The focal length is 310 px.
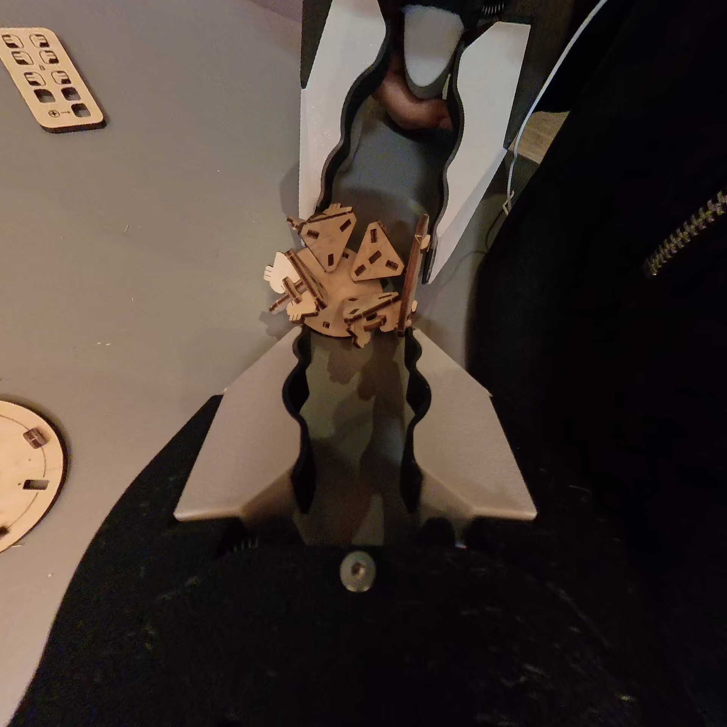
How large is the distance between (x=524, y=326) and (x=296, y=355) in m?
0.116

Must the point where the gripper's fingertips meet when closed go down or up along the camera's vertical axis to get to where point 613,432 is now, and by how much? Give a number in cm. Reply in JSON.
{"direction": "down", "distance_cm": 3.9}

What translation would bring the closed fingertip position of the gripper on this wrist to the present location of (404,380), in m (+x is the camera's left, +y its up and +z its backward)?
(-0.023, -0.024, -0.014)

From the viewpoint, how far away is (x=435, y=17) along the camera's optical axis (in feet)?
0.442

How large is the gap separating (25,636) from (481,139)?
241 mm

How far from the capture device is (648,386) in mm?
101

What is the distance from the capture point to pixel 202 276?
143 mm

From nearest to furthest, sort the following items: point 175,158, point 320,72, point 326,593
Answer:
point 326,593 → point 320,72 → point 175,158

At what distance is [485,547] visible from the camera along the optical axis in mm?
60

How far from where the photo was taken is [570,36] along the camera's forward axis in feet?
0.559

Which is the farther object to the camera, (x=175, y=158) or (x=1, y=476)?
(x=175, y=158)

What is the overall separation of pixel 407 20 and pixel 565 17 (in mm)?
65

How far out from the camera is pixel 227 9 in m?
0.190

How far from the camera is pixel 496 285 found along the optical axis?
0.179 m

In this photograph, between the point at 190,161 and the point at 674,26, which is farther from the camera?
the point at 190,161

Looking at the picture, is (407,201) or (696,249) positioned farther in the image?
(407,201)

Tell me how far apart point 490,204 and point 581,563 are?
9.54 inches

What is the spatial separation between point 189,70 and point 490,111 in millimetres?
166

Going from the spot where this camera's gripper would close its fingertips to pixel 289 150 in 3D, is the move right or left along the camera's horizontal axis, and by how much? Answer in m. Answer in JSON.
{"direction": "left", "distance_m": 0.044}

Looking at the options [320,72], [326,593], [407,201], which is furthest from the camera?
[407,201]

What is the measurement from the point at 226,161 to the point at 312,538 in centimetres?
19.3

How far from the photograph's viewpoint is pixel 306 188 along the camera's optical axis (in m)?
0.144

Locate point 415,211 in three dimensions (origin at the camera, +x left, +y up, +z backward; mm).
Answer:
(-34, 101, -202)

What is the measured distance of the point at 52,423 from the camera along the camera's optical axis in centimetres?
11.1

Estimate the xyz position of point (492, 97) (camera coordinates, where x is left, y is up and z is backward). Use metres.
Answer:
(-0.053, 0.110, -0.126)

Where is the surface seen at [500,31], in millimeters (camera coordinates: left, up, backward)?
(-54, 130, -119)

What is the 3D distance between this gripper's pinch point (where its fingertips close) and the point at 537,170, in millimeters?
136
